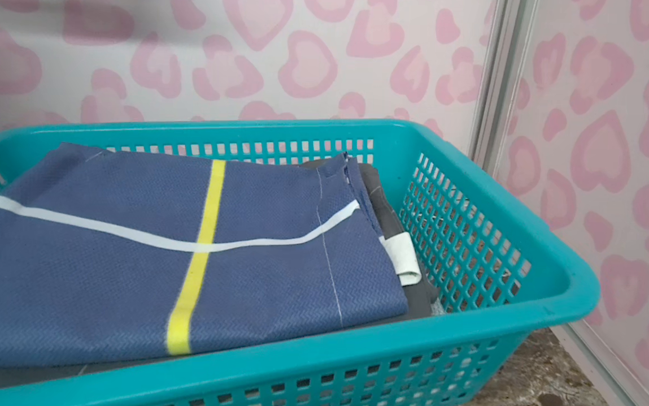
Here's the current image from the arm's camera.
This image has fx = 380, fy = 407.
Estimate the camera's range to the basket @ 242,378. approx. 13.3 centimetres
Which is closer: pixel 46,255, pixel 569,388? pixel 46,255
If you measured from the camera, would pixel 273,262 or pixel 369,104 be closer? pixel 273,262
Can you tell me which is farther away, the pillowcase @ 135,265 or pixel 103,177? pixel 103,177
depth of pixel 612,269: approx. 33.1 centimetres
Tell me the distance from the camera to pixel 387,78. approx. 48.3 centimetres
